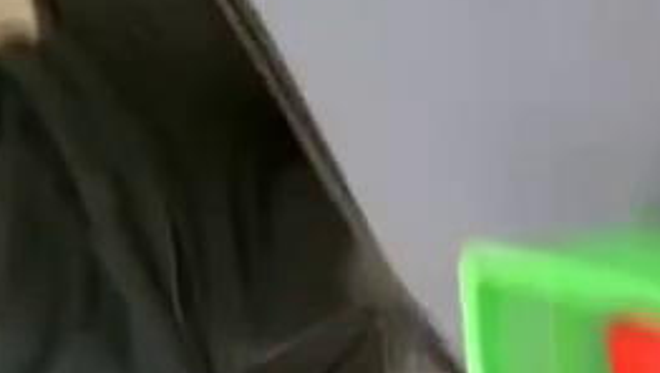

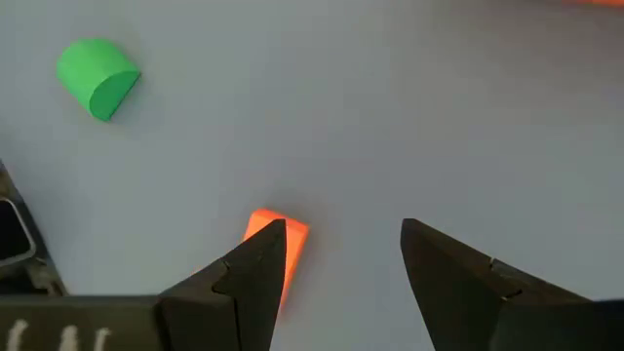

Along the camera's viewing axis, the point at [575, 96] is 14 cm out.
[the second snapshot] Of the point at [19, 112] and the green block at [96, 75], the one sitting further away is the point at [19, 112].
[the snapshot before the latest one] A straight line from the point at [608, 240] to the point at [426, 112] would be 7 cm long.
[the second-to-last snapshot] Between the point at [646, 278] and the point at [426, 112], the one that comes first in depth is the point at [646, 278].
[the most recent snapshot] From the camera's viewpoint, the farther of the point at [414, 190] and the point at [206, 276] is the point at [414, 190].
